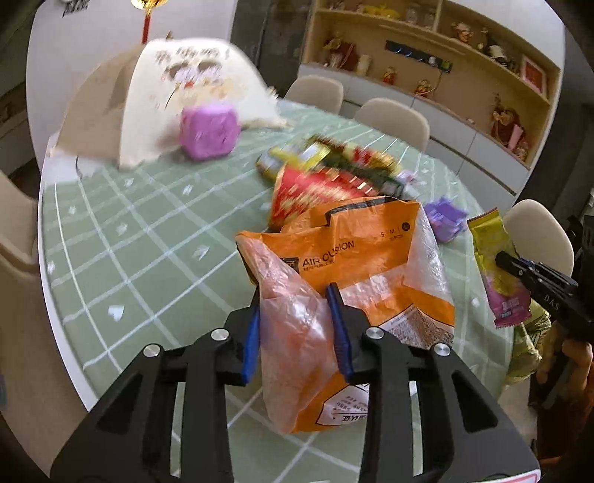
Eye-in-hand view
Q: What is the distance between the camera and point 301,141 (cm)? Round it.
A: Maybe 46cm.
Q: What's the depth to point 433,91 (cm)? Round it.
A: Its depth is about 109cm.
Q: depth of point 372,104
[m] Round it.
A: Depth: 0.98m.
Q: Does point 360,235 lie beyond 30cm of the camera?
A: no
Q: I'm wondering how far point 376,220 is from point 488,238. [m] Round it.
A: I'd say 0.17m.
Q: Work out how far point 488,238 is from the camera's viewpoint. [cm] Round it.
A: About 19cm.
